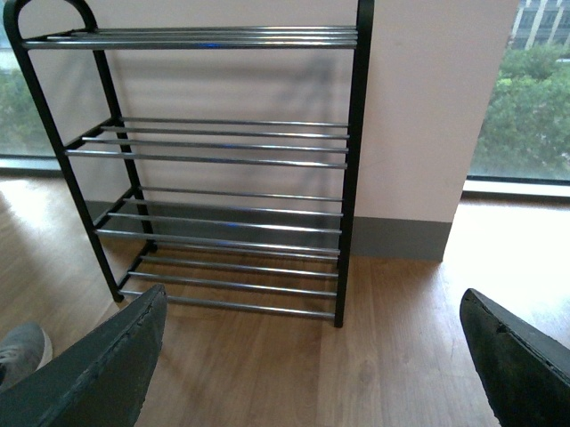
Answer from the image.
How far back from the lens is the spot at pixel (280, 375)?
62.2 centimeters
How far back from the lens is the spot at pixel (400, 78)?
61.4 centimeters
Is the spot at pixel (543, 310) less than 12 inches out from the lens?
no
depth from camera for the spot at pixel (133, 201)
81.4 centimeters
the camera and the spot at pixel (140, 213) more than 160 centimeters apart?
no
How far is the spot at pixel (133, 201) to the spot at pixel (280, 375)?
50.4 centimeters
